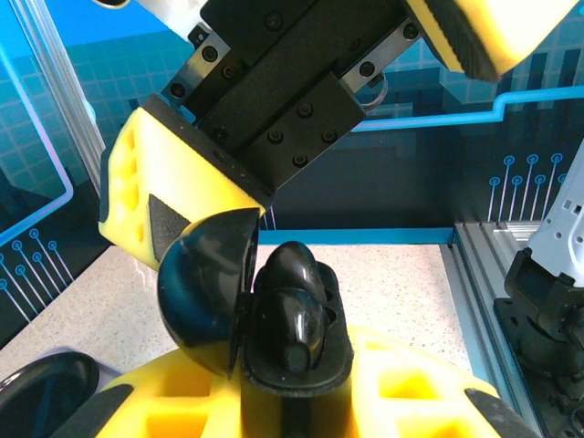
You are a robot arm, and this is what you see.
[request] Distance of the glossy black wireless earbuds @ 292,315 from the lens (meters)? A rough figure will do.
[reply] 0.06 meters
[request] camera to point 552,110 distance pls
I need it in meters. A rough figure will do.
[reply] 0.56 meters
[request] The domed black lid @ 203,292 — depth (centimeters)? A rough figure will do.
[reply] 6 centimeters
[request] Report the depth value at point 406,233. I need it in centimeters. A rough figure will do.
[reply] 71 centimeters
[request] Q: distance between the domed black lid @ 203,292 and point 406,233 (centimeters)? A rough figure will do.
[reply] 69 centimeters
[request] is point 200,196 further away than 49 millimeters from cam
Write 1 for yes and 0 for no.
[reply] 1
